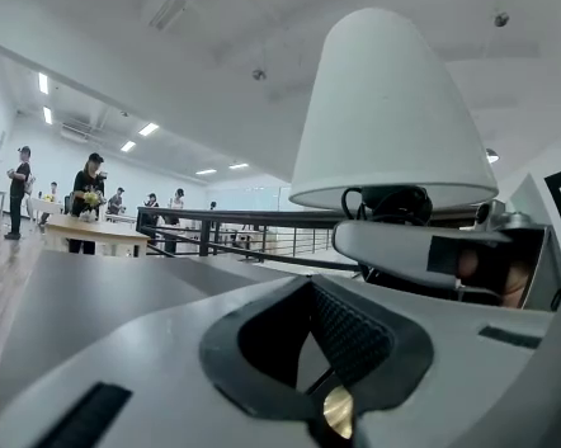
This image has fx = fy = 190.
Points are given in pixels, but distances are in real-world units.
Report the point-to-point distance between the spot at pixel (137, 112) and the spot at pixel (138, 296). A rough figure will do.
About 2.8 metres
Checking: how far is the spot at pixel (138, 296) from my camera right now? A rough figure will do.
About 0.4 metres
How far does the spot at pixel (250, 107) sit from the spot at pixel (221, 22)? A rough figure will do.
About 1.8 metres
